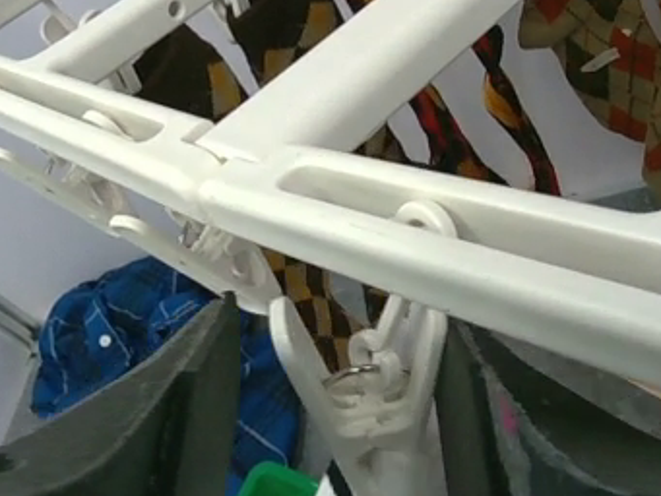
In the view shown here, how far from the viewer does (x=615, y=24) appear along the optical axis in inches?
18.98

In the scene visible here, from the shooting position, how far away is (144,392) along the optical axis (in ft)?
0.324

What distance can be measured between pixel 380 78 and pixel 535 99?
55.6 cm

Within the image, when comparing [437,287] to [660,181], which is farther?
[660,181]

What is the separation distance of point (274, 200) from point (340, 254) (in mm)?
17

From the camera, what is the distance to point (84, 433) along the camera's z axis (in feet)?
0.281

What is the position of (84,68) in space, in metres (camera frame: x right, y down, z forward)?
(-0.072, -0.052, 0.219)

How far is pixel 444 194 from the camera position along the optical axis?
11.5cm

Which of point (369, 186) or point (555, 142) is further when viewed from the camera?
point (555, 142)

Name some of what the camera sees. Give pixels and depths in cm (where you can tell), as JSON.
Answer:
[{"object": "rail", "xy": [603, 270], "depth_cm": 10.4}, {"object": "clip", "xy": [378, 367]}]

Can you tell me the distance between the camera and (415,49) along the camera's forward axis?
0.168m

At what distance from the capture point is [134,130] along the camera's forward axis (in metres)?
0.170

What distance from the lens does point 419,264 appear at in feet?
0.352

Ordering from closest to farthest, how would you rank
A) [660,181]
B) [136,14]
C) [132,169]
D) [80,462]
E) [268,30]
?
[80,462] → [132,169] → [136,14] → [268,30] → [660,181]

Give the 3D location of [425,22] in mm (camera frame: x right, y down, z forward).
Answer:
(22, -51, 170)

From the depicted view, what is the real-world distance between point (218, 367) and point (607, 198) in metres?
0.706

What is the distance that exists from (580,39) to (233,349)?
468 mm

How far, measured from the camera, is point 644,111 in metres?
0.522
